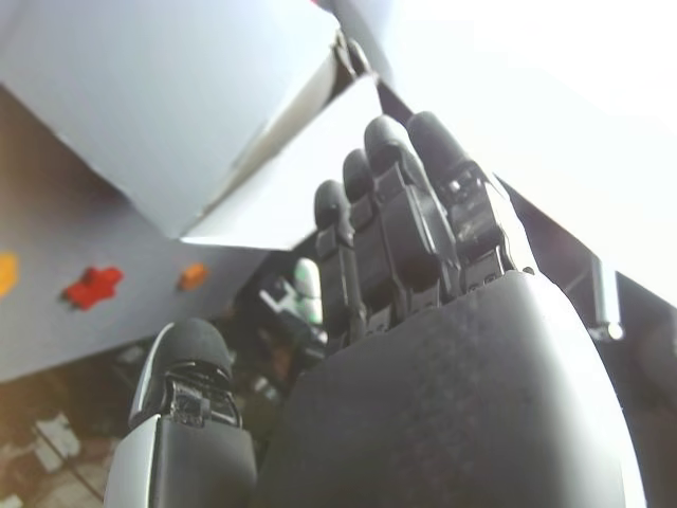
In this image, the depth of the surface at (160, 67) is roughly 0.182 m.
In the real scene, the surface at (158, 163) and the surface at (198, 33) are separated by 0.070 m, point to point.
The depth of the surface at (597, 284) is 0.468 m.
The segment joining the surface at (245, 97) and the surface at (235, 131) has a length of 0.018 m.
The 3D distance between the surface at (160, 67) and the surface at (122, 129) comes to 0.039 m.
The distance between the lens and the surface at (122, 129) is 0.187 m.
